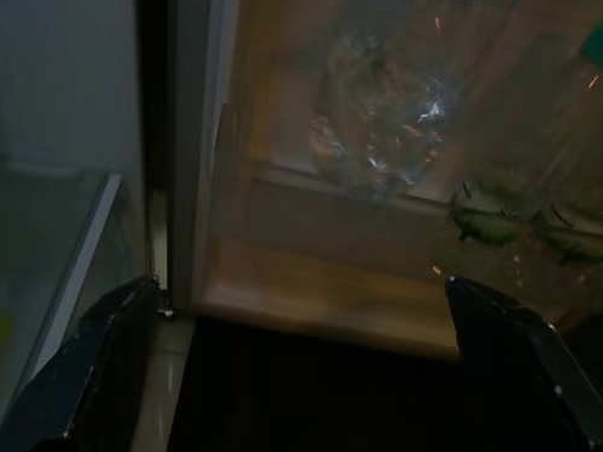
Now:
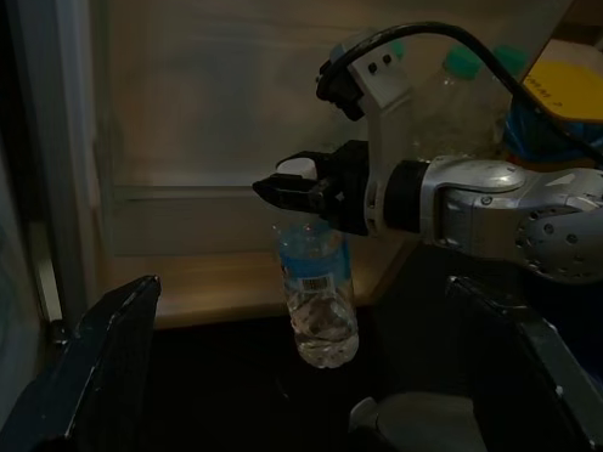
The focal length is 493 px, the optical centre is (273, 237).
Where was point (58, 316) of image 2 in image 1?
[165, 287]
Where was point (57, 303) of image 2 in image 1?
[165, 274]
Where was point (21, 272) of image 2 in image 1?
[138, 237]
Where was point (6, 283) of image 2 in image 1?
[123, 246]
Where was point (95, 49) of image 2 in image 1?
[248, 7]
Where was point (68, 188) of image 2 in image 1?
[197, 156]
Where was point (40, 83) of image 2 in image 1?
[187, 41]
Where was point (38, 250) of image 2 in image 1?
[157, 218]
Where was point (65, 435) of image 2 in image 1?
on the gripper
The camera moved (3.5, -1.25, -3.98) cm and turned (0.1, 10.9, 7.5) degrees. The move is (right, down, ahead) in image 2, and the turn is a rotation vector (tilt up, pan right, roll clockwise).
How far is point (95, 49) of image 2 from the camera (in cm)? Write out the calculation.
In image 1: (248, 7)
Lens distortion: small
Without the rotation = (248, 7) rotated by (-0.1, -10.9, -7.5) degrees = (121, 12)
Shift in y = 12 - 49 = -37 px
Pixels from centre = 12 - 237 = -225 px
Depth = (focal length * move down - pixels from centre * move ahead) / shift = (493 * (-1.25) - (-225) * (-3.98)) / (-37) = (-616.25 - 895.5) / (-37) = -1511.75 / (-37) = 40.9 cm
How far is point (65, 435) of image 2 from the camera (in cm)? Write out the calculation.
In image 1: it moves with the camera, so can't triangulate
Depth ≈ 6.3 cm
